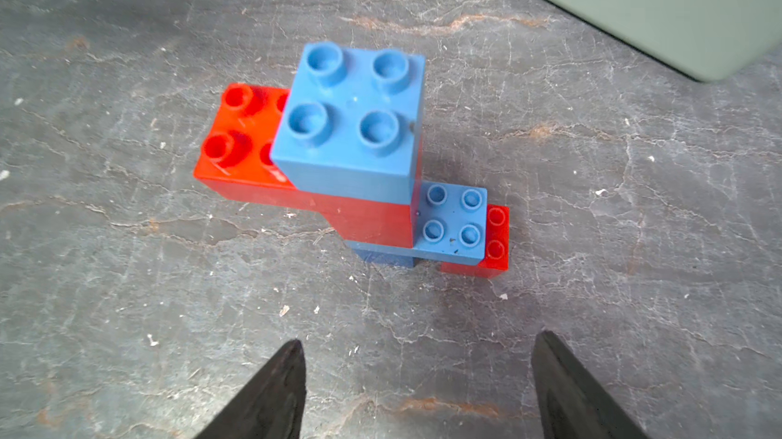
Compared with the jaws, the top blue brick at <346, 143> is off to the left.
